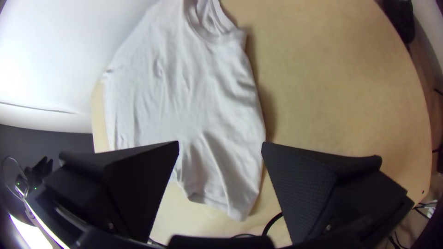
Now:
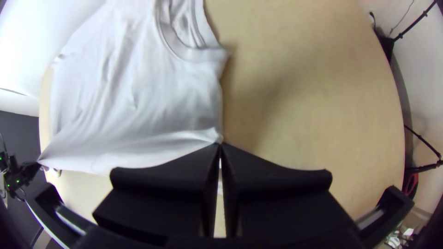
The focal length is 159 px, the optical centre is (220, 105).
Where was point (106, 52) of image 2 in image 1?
[154, 55]
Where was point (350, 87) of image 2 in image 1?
[349, 40]
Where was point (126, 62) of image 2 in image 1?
[172, 58]
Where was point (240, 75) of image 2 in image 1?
[257, 48]
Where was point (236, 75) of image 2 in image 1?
[254, 49]
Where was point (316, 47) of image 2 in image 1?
[312, 14]
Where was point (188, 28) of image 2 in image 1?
[214, 23]
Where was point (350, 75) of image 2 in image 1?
[347, 30]
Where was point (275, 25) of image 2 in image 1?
[277, 6]
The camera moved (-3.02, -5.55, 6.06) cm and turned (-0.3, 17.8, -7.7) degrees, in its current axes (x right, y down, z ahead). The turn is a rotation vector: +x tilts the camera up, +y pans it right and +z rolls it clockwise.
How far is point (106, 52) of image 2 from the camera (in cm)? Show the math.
Match in image 1: (154, 55)
Lens distortion: too large to triangulate
Estimated depth ≈ 25.6 cm
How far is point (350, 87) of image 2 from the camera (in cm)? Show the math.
Match in image 1: (349, 40)
Lens distortion: too large to triangulate
Estimated depth ≈ 16.6 cm
